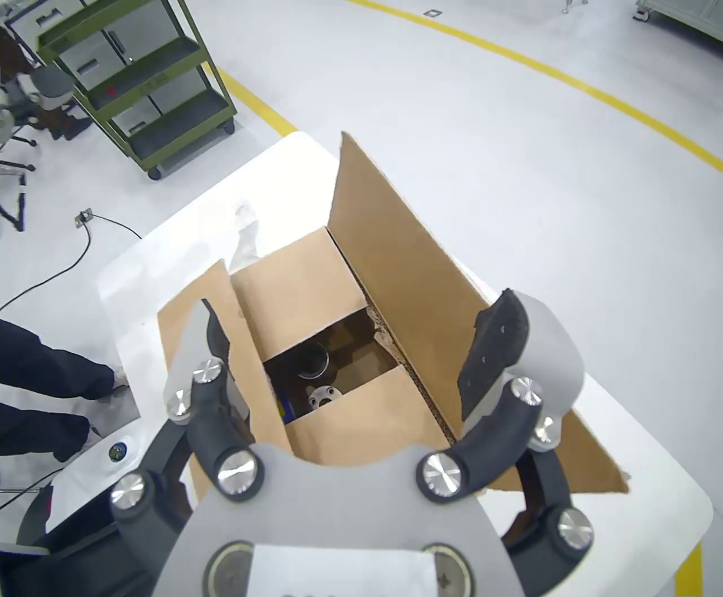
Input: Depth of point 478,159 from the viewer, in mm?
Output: It's roughly 1323 mm from the lens.
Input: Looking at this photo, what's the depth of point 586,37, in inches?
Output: Roughly 63.5 in.
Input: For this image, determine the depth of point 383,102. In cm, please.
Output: It's roughly 156.8 cm from the lens.
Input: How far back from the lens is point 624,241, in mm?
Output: It's about 1027 mm away.
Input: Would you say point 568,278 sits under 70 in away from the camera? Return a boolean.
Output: True
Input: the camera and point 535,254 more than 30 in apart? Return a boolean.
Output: True
